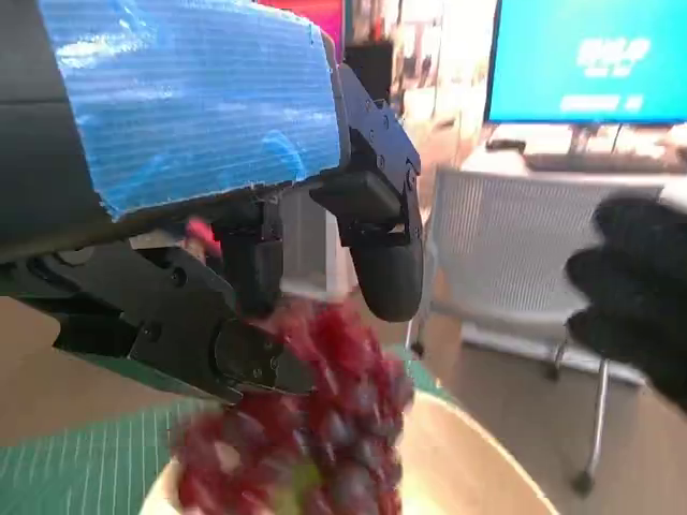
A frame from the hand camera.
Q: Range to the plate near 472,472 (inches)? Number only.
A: 11.4
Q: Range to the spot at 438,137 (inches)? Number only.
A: 99.2
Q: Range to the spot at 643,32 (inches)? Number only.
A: 37.5
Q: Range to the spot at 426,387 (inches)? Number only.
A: 16.7
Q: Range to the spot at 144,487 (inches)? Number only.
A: 12.6
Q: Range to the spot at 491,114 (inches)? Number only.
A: 43.8
